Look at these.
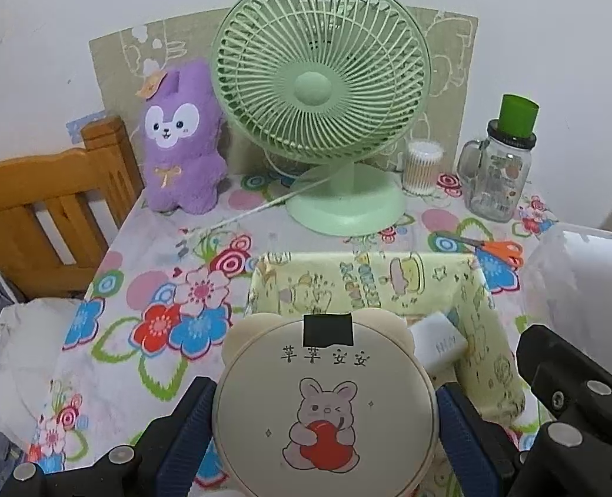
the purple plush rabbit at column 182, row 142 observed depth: 48 cm
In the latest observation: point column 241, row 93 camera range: 34 cm
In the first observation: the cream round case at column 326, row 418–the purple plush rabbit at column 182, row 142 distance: 47 cm
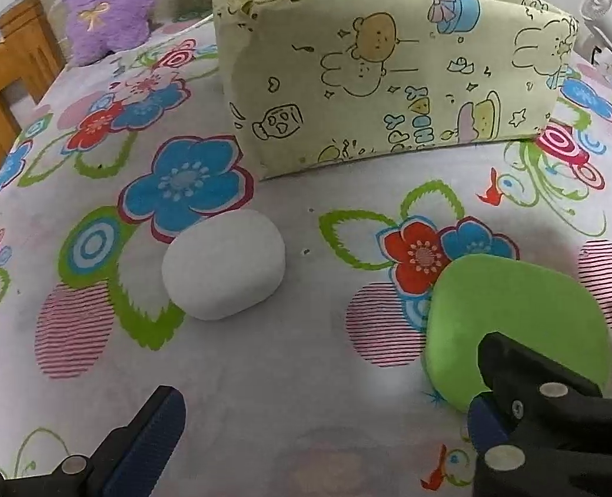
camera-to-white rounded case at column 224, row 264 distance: 15 cm
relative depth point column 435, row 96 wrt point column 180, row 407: 6 cm
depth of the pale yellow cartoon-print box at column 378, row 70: 15 cm
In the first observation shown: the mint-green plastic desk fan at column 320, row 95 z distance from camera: 32 cm
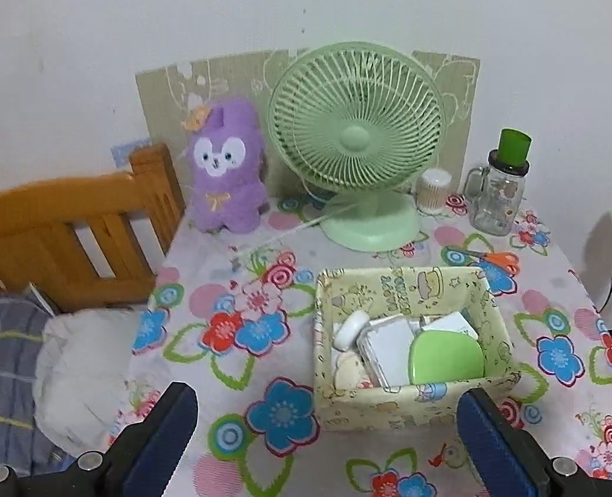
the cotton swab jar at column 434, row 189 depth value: 61 cm
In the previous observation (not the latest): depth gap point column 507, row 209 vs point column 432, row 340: 4 cm
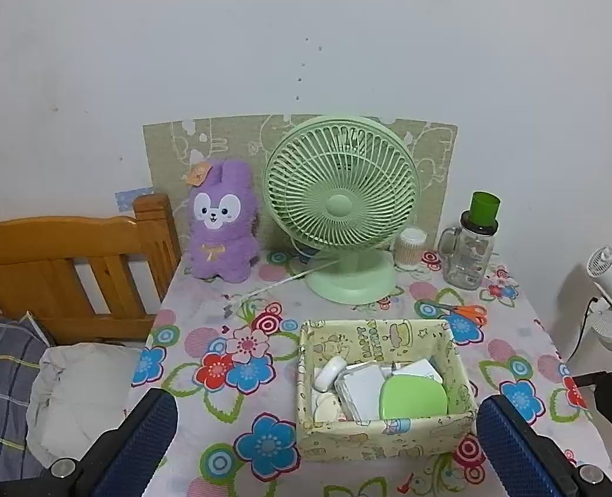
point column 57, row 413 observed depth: 48 cm
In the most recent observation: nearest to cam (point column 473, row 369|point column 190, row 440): Point column 190, row 440
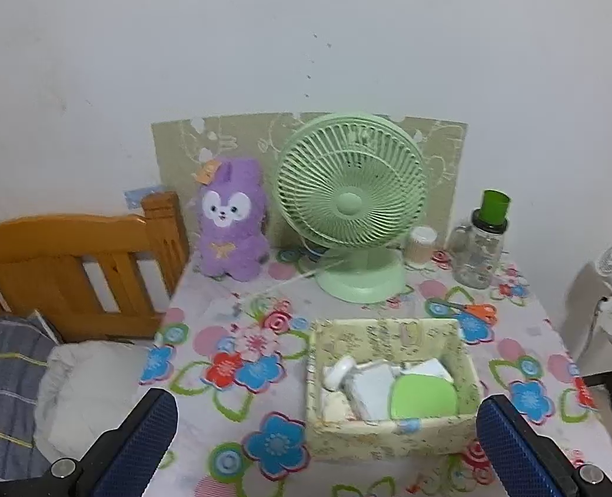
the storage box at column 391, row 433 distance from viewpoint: 33 cm
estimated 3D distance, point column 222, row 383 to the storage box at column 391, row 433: 26 cm
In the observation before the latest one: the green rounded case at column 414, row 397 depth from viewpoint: 39 cm
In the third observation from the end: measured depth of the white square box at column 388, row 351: 35 cm
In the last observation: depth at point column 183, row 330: 58 cm
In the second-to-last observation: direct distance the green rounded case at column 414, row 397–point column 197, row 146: 57 cm
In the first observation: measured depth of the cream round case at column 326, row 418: 10 cm
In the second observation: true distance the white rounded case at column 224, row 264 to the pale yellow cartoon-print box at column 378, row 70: 11 cm
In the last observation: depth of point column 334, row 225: 51 cm
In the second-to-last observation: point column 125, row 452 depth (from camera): 7 cm
